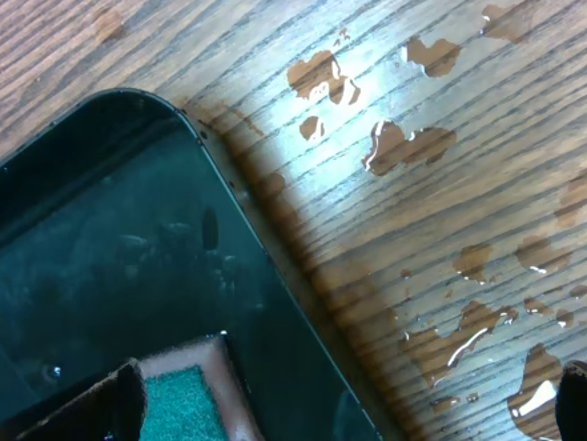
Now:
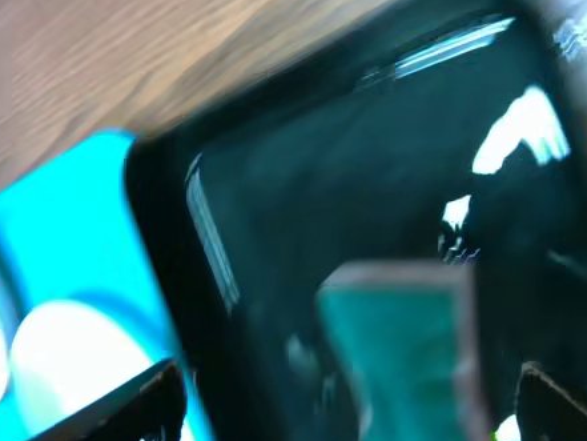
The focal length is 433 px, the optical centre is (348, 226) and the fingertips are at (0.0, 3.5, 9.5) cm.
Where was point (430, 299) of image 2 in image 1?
[187, 383]
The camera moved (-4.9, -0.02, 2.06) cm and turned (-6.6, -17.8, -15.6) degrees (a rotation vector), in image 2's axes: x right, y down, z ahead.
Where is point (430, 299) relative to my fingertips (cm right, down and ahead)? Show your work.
Match in image 1: (187, 383)
Lens distortion: small
Without the rotation = (187, 383) rotated by (6.6, 17.8, 15.6) degrees = (304, 293)
Disparity in x = 304 - 430 = -126 px
Pixels from centre = 304 - 348 = -44 px
Depth = (focal length * move right - pixels from centre * move ahead) / disparity = (433 * (-4.9) - (-44) * 2.06) / (-126) = (-2121.7 - (-90.64)) / (-126) = -2031.06 / (-126) = 16.1 cm
Right of the camera = (x - centre x) * depth / focal length = (430 - 348) * 16.1 / 433 = 3.0 cm
Down from the camera = (y - centre y) * depth / focal length = (299 - 226) * 16.1 / 433 = 2.7 cm
Offset = (right, down, depth) - fingertips = (3.0, 2.7, 16.1) - (0.0, 3.5, 9.5) = (3.0, -0.8, 6.6) cm
Is that point where the fingertips would close? no
